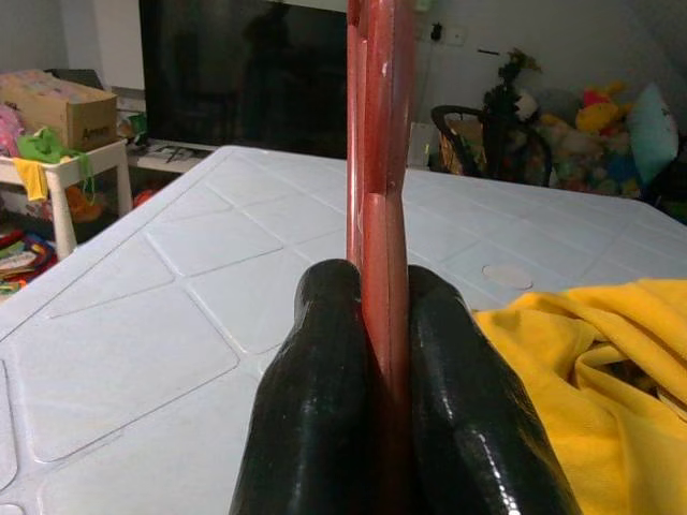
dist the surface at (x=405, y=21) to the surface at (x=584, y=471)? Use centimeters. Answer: 17
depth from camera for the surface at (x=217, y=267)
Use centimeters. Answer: 35
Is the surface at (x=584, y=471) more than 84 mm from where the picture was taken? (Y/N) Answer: Y.
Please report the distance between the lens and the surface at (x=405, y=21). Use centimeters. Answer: 8
